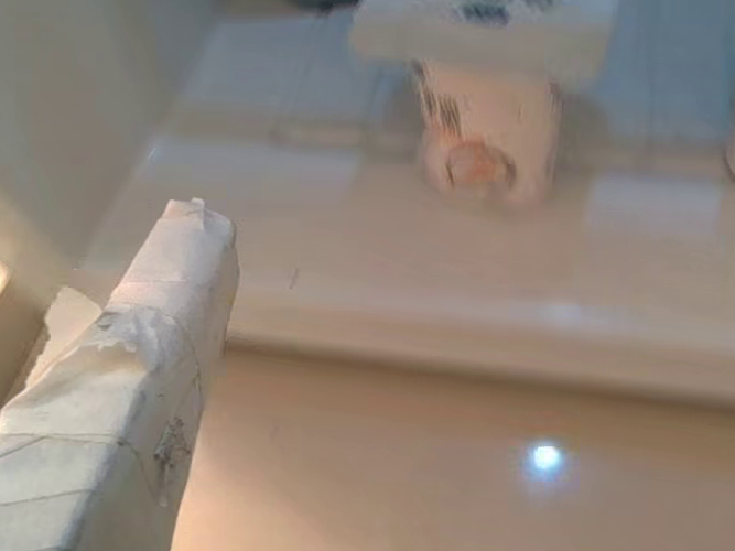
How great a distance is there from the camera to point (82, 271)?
0.791ft

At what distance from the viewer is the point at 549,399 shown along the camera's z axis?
9.45 inches

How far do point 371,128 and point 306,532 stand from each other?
13.8cm

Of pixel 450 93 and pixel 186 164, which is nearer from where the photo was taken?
pixel 450 93

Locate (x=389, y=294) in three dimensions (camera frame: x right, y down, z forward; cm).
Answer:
(0.7, 0.6, 21.7)

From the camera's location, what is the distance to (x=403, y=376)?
0.834 feet

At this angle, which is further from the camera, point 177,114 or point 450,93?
point 177,114

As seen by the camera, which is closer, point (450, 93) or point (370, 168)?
point (450, 93)

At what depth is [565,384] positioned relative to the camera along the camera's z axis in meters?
0.238

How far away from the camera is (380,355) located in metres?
0.239

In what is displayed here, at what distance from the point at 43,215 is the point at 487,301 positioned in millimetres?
135

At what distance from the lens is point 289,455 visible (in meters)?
0.248

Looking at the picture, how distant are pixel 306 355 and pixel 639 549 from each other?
130mm

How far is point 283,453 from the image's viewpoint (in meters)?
0.248

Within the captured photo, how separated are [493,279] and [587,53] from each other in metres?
0.070

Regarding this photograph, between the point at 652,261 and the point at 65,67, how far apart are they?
182 millimetres

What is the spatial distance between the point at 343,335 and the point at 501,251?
0.058 metres

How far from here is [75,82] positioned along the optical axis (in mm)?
225

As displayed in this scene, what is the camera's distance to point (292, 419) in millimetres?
254

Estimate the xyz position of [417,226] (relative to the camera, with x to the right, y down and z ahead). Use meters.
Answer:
(0.016, -0.015, 0.227)

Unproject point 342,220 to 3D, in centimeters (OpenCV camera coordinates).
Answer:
(-0.8, -1.7, 23.3)
